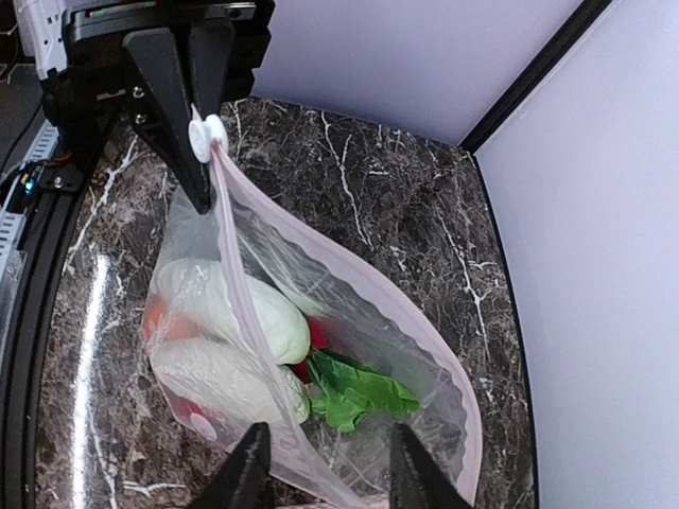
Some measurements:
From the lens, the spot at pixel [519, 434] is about 0.485 meters away.
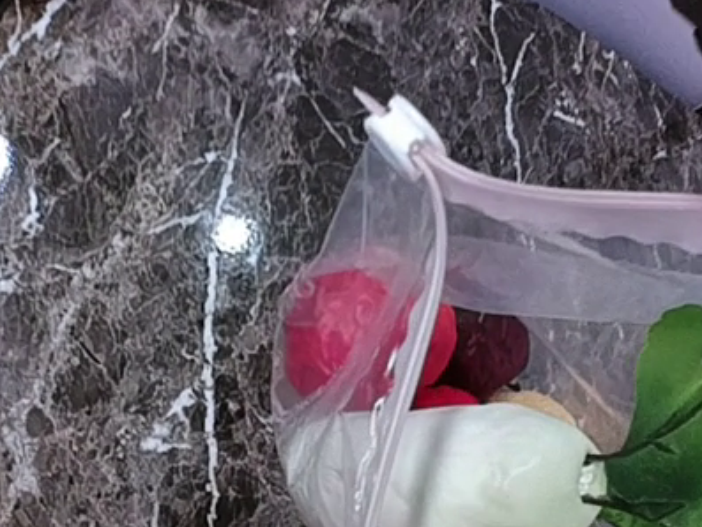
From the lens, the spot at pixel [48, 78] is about 0.341 meters away.
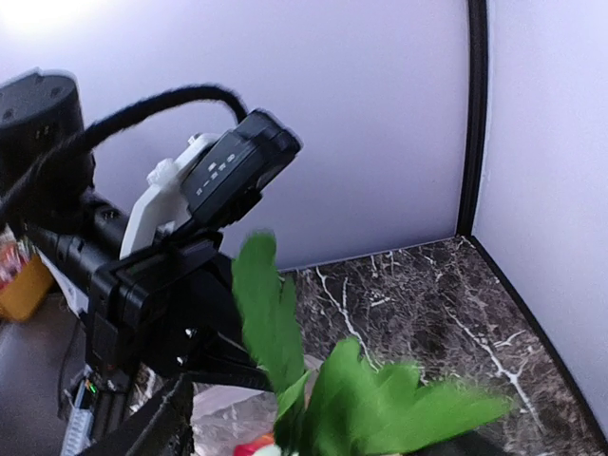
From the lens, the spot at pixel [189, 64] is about 0.490 meters away.
